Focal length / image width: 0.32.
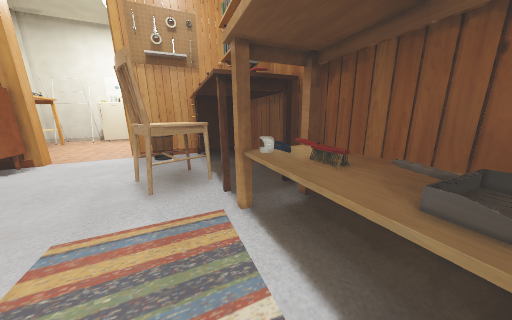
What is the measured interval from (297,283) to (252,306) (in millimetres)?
151

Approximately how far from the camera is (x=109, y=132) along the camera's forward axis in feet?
13.178

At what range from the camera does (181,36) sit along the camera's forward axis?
2.256m

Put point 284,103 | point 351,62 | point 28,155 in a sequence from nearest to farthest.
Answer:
point 351,62 < point 284,103 < point 28,155

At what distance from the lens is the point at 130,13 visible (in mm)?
2021

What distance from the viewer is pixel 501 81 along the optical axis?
50.1 centimetres

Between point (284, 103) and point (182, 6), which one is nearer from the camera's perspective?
point (284, 103)

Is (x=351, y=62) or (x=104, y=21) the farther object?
(x=104, y=21)

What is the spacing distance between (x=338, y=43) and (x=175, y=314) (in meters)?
1.190

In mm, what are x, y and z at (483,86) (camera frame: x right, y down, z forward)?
(659, -213, 531)

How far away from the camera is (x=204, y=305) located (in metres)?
0.491

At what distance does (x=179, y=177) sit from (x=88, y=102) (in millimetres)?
4020

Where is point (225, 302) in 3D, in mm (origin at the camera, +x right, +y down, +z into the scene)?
(-83, 388, 498)

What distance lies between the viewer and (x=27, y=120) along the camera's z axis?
6.150 feet

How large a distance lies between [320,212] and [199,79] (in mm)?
2297

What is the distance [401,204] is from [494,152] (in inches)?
17.53

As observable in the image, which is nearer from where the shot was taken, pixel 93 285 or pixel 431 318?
pixel 431 318

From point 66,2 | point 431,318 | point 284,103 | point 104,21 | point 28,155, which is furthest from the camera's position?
point 104,21

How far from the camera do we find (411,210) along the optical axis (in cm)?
33.6

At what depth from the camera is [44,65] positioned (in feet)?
12.581

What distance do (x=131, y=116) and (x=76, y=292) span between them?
45.95 inches

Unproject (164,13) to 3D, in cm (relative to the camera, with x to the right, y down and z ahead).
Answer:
(-107.0, -171.3, 214.3)

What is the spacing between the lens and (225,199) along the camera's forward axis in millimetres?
1126
